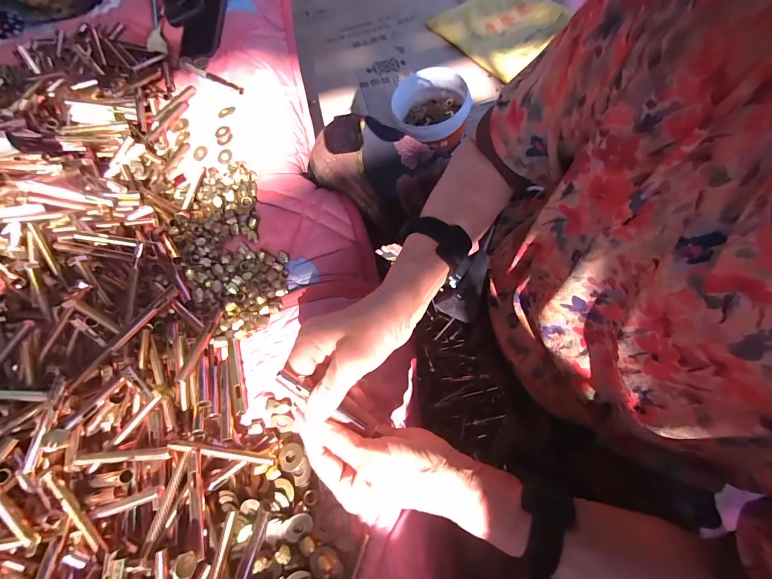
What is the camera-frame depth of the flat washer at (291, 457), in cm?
32.3
